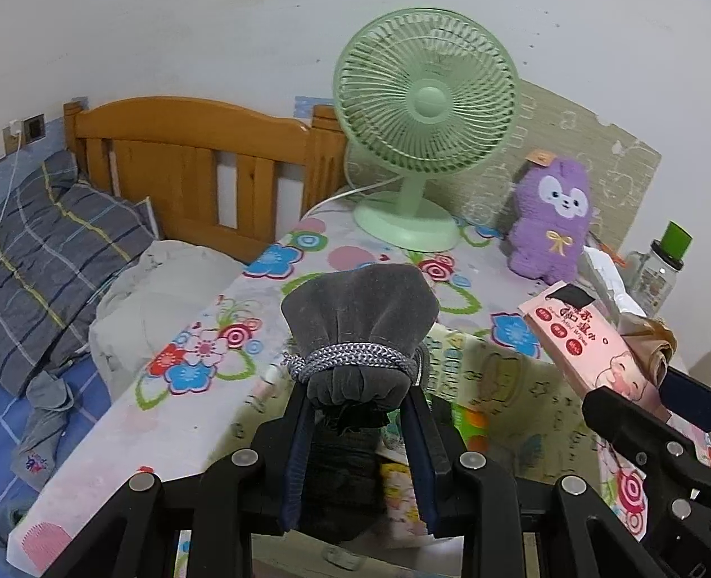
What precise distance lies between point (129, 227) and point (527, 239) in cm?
83.0

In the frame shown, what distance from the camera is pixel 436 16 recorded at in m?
0.277

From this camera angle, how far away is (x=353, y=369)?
0.104m

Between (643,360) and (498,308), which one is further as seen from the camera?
(498,308)

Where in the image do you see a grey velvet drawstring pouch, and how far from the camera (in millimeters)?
(359, 316), 116 millimeters

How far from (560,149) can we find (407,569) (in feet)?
2.037

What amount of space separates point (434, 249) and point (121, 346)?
0.455m

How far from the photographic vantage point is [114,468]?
0.589 ft

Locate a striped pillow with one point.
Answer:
(48, 260)

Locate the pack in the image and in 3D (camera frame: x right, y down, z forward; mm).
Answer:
[587,344], at (104, 24, 128)

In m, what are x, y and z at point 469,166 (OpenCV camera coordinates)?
(0.142, -0.154, 0.396)

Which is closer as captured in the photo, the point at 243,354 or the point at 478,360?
the point at 478,360

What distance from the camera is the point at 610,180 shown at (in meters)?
0.477

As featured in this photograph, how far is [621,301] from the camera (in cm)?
13.8

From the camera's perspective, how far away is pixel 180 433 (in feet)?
0.715

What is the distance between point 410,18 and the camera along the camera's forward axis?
0.932 feet

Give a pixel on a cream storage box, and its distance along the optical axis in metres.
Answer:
(520, 389), 0.213 metres

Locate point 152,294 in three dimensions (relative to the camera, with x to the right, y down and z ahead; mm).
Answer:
(-289, 6, 431)

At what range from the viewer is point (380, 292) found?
119 mm

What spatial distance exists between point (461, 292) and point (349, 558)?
0.366 meters

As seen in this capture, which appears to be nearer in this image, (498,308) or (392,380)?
(392,380)
